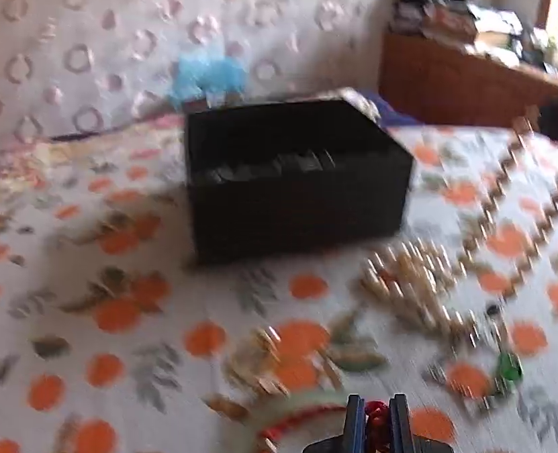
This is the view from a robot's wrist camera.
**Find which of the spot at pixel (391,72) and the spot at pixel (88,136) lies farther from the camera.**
The spot at pixel (391,72)

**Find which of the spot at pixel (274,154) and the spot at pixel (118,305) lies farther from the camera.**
The spot at pixel (274,154)

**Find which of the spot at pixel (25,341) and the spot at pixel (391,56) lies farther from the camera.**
The spot at pixel (391,56)

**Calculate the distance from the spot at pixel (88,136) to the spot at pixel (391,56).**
1618 millimetres

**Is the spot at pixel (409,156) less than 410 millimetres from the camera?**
Yes

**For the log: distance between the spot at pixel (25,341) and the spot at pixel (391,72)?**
2316 millimetres

